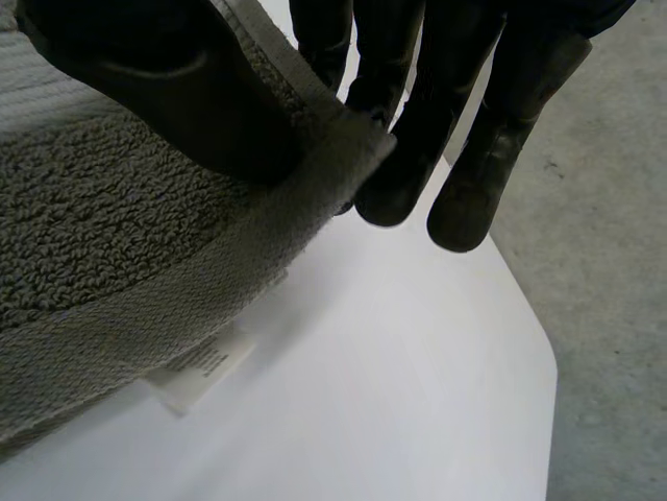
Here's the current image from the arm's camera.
3D distance between the white label at pixel x=199, y=370 and the spot at pixel x=494, y=435 (millimetres) ... 269
depth at the spot at pixel x=606, y=168 (millimetres) ... 474
distant one of the spot at pixel x=492, y=366, the white label at pixel x=199, y=370 ... spot at pixel x=492, y=366
farther item, the spot at pixel x=565, y=479 vs the spot at pixel x=494, y=435 ... spot at pixel x=565, y=479
depth to the spot at pixel x=391, y=362 (millimetres) ... 272
